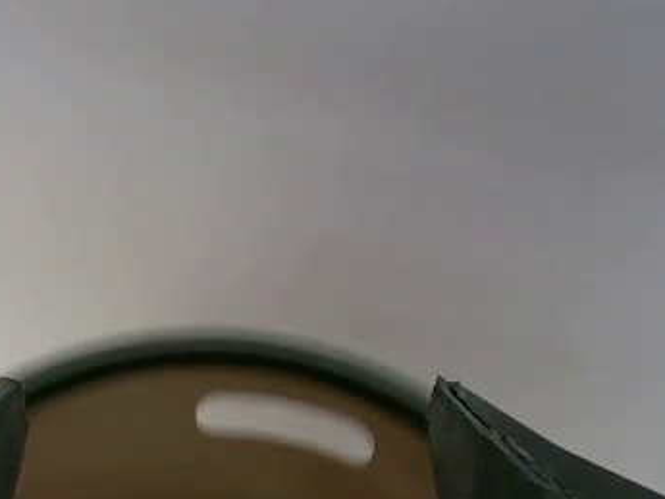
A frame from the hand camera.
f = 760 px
Which one's nearer, pixel [392, 253] or pixel [407, 43]? Answer in a sentence.
Answer:
Of the two, pixel [392, 253] and pixel [407, 43], the one nearest the camera is pixel [407, 43].
Tell which is farther away: pixel [330, 87] or pixel [41, 428]. Answer in a sentence.
Answer:
Comparing pixel [41, 428] and pixel [330, 87], the more distant object is pixel [330, 87].
Next: pixel [534, 83] or pixel [97, 210], which is closer to the camera? Answer in a sentence.
Answer:
Of pixel [534, 83] and pixel [97, 210], the lower depth value goes to pixel [534, 83].
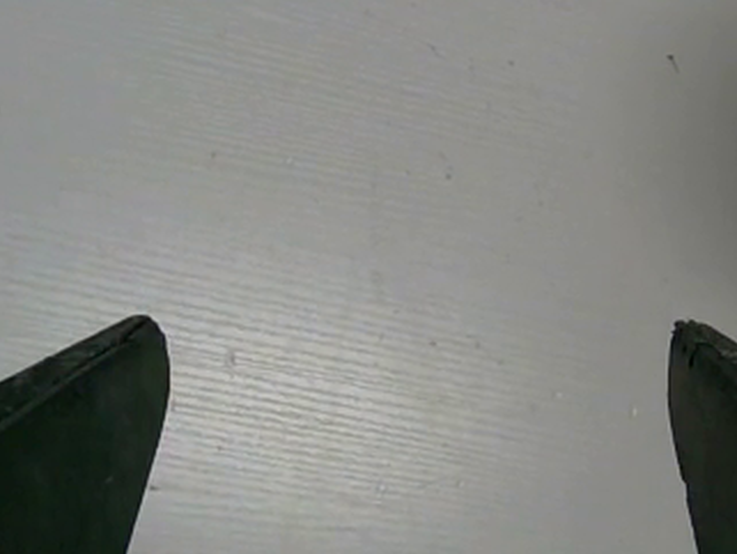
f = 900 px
Which one's nearer, pixel [76, 410] or pixel [148, 83]? Answer in a sentence.
Answer:
Of the two, pixel [76, 410] and pixel [148, 83], the one nearest the camera is pixel [76, 410].
Tell which is farther away: pixel [30, 536] or pixel [455, 191]. Answer in a sentence.
Answer:
Comparing pixel [455, 191] and pixel [30, 536], the more distant object is pixel [455, 191].
Next: pixel [30, 265] or pixel [565, 198], which is closer to the camera? Answer in a sentence.
Answer:
Of pixel [30, 265] and pixel [565, 198], the lower depth value goes to pixel [30, 265].
